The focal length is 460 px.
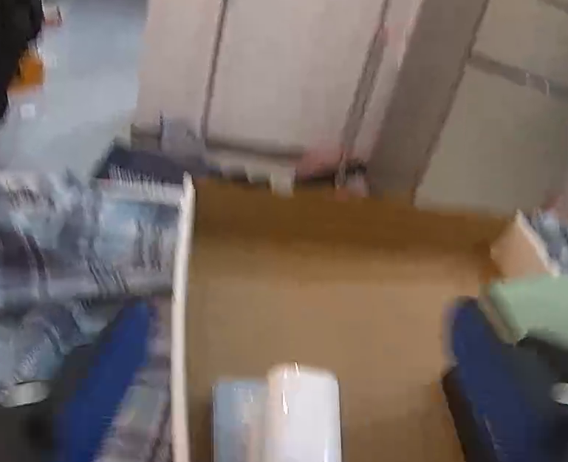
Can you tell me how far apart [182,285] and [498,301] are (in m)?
0.143

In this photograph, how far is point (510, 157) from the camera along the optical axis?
1315mm

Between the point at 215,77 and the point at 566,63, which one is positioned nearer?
the point at 566,63

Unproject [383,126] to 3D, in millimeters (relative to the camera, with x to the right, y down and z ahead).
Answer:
(389, -402, 1707)

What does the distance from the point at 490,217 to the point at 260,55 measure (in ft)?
4.507

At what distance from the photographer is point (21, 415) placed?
0.069 metres

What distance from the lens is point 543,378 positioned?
0.078m

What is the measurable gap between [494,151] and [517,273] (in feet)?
3.728

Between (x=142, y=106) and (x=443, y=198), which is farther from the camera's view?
(x=142, y=106)

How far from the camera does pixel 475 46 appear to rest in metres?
1.076

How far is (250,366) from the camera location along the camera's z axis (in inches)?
8.85

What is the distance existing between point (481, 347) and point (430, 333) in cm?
18.0

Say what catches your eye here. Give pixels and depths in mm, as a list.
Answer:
- charger (301, 428): 141 mm
- pale blue packet (233, 443): 175 mm

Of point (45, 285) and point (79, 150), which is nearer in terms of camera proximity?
point (45, 285)

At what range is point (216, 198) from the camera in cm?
26.6

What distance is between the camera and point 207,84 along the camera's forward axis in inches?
62.30

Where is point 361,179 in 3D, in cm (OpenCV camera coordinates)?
(31.1, -20.2, 179.9)

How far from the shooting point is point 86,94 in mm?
1919
